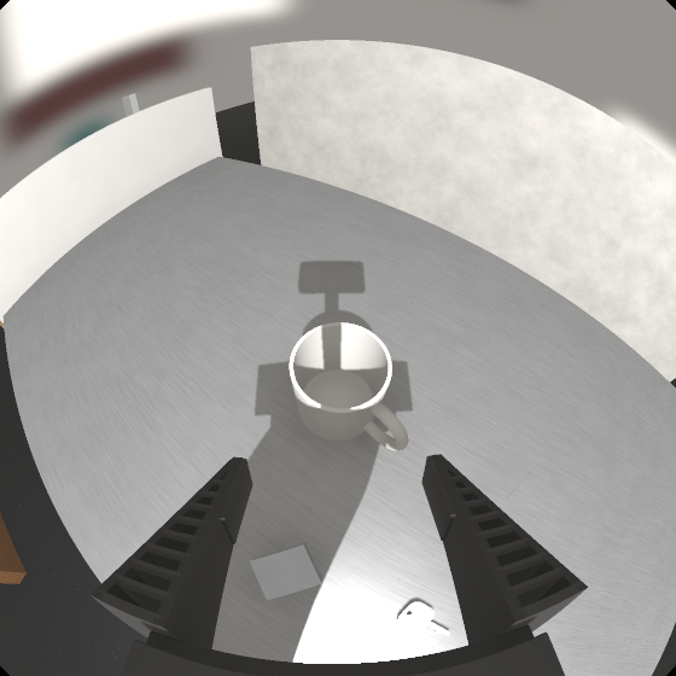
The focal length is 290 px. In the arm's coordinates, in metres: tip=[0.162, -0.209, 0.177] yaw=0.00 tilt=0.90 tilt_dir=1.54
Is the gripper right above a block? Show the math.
Block: pixel (286, 571)
Where the gripper would land, going straight down: (332, 493)
Offset right in the image ≈ -0.036 m
Offset up in the image ≈ -0.067 m
Image right, in the arm's axes = (cos(yaw), sin(yaw)) = (cos(0.00), sin(0.00)) = (1.000, 0.000)
Image up, in the arm's axes = (-sin(yaw), cos(yaw)) = (0.000, 1.000)
Move = offset right * image right + offset up * image up = -0.036 * (1.000, 0.000) + (-0.067) * (0.000, 1.000) = (-0.036, -0.067) m
Target = tip + move = (0.162, -0.209) + (-0.036, -0.067) = (0.126, -0.276) m
Length of the move = sqrt((-0.036)^2 + (-0.067)^2) = 0.076 m
Lined up (within 0.02 m)? 0.076 >= 0.02, so no
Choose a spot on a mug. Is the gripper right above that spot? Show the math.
Mug: pixel (344, 380)
Where the gripper would land, going straight down: (332, 493)
Offset right in the image ≈ 0.013 m
Offset up in the image ≈ 0.106 m
Image right, in the arm's axes = (cos(yaw), sin(yaw)) = (cos(0.00), sin(0.00)) = (1.000, 0.000)
Image up, in the arm's axes = (-sin(yaw), cos(yaw)) = (0.000, 1.000)
Move = offset right * image right + offset up * image up = 0.013 * (1.000, 0.000) + 0.106 * (0.000, 1.000) = (0.013, 0.106) m
Target = tip + move = (0.162, -0.209) + (0.013, 0.106) = (0.175, -0.103) m
Length of the move = sqrt(0.013^2 + 0.106^2) = 0.107 m
Lined up (within 0.02 m)? 0.107 >= 0.02, so no
